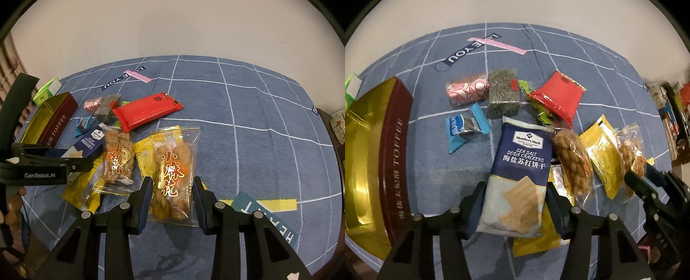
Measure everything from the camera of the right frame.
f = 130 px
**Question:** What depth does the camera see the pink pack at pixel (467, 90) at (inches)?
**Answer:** 5.1in from the camera.

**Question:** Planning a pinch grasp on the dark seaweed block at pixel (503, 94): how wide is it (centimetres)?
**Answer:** Maybe 3.5cm.

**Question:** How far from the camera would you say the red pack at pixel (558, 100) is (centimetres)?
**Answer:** The camera is 14.2cm from the red pack at pixel (558, 100).

